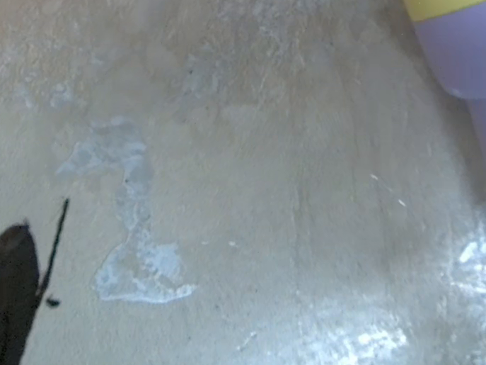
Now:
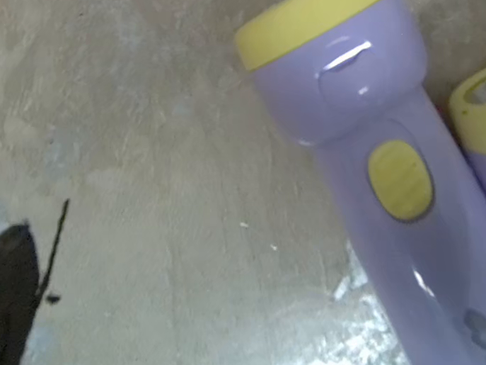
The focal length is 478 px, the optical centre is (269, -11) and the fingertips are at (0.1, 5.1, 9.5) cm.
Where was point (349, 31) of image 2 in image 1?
out of view
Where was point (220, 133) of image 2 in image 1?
[357, 85]
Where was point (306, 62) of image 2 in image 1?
out of view
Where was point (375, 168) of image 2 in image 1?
out of view
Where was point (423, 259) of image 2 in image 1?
out of view
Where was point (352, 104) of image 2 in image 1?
out of view
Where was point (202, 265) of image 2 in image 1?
[328, 210]
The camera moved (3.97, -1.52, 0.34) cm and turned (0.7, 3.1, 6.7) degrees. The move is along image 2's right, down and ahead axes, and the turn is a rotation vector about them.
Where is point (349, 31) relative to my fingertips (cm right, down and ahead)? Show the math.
Same point in image 1: out of view, so can't triangulate
Depth by eye ≈ 11.3 cm
Right of the camera = (x - centre x) · depth / focal length = (349 - 269) · 11.3 / 478 = 1.9 cm
Down from the camera = (y - centre y) · depth / focal length = (31 - (-11)) · 11.3 / 478 = 1.0 cm
Offset = (right, down, depth) - fingertips = (1.9, 1.0, 11.3) - (0.1, 5.1, 9.5) = (1.8, -4.1, 1.8) cm
Would the fingertips close on that exact spot? no
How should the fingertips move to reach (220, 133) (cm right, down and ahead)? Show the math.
Same point in image 1: (357, 85)
Lens distortion: small
Without the rotation = (357, 85) rotated by (-0.7, -3.1, -6.7) degrees = (342, 81)
Disparity in x = 342 - 220 = 122 px
Pixels from centre = 342 - 269 = 73 px
Depth = (focal length · move right - pixels from centre · move ahead) / disparity = (478 · 3.97 - 73 · 0.34) / 122 = (1897.66 - 24.82) / 122 = 1872.84 / 122 = 15.4 cm
Right of the camera ≈ -1.6 cm
Down from the camera ≈ 4.3 cm
Offset = (right, down, depth) - fingertips = (-1.6, 4.3, 15.4) - (0.1, 5.1, 9.5) = (-1.7, -0.8, 5.9) cm
Would the fingertips close on that exact spot? no
